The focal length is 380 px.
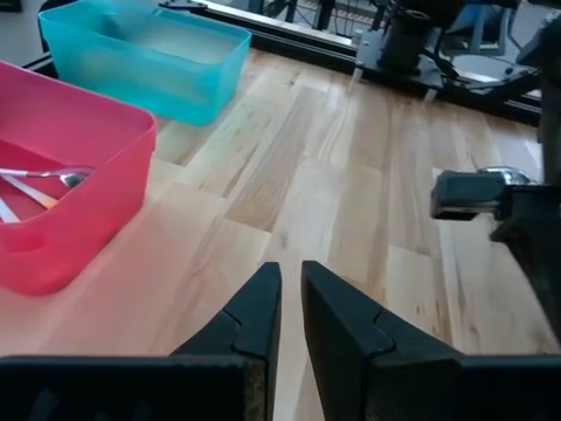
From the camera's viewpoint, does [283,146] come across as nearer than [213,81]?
No

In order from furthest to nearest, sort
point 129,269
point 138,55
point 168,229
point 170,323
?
point 138,55 → point 168,229 → point 129,269 → point 170,323

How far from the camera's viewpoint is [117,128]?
0.262 m

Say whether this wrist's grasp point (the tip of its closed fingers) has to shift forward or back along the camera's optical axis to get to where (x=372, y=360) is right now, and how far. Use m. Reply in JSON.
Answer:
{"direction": "back", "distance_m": 0.051}

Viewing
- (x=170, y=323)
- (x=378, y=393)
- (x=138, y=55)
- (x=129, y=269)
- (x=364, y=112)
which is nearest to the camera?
(x=378, y=393)

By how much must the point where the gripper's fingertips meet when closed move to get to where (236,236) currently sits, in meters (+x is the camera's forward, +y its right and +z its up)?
(0.165, -0.036, 0.001)

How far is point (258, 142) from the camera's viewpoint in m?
0.380

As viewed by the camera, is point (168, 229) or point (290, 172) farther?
point (290, 172)

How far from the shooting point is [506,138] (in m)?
0.509

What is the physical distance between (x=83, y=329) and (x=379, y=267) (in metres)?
0.199

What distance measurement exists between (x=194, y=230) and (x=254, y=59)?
1.182 ft

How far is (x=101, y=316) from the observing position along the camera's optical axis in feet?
0.673

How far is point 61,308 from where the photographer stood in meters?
0.204

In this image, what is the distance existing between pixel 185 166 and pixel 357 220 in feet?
0.502

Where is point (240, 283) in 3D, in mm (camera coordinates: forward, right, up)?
(244, -26, -47)

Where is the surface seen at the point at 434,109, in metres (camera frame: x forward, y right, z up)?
(0.532, 0.210, 0.139)

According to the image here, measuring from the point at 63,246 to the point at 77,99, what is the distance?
0.120 metres

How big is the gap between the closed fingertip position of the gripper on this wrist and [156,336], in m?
0.129

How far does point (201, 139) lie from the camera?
1.183ft

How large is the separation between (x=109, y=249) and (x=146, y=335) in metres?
0.069

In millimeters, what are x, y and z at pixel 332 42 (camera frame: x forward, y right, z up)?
(612, 82, 268)

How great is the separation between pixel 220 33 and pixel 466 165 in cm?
31.6

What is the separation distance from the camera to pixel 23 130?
0.286 m

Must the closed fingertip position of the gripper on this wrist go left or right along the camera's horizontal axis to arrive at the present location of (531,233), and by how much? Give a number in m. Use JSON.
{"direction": "right", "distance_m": 0.135}

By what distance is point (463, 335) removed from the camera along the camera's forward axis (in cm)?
25.2

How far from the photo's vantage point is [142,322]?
0.208m

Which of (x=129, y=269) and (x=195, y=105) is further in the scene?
(x=195, y=105)
